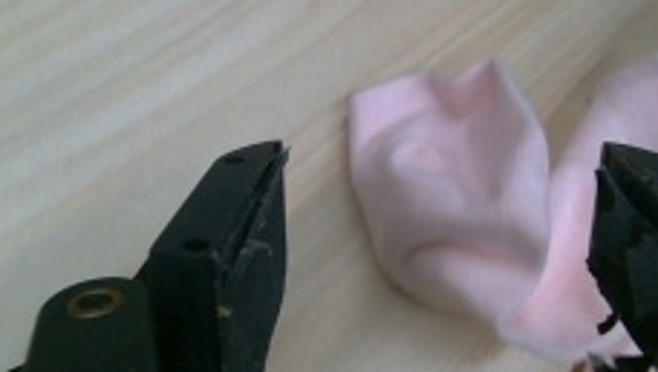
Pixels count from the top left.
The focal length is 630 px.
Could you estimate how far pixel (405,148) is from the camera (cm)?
17.0 centimeters.

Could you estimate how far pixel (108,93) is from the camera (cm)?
17.2 centimeters.

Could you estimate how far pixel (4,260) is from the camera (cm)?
15.5 centimeters.

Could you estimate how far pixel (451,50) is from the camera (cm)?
20.1 centimeters.

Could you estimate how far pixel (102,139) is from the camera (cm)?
16.8 centimeters.

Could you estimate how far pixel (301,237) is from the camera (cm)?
17.2 centimeters.

